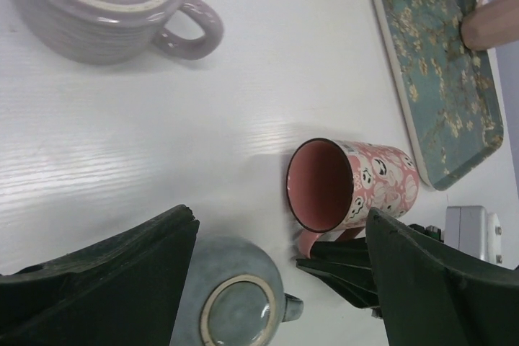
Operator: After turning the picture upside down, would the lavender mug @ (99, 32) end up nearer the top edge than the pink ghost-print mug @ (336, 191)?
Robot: no
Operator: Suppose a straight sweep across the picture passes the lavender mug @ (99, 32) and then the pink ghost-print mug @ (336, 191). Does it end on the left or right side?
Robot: right
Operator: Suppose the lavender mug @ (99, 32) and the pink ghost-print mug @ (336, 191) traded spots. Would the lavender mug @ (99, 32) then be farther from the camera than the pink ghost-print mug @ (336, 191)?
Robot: yes
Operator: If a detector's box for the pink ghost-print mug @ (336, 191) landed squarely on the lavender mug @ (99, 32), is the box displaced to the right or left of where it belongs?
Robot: left
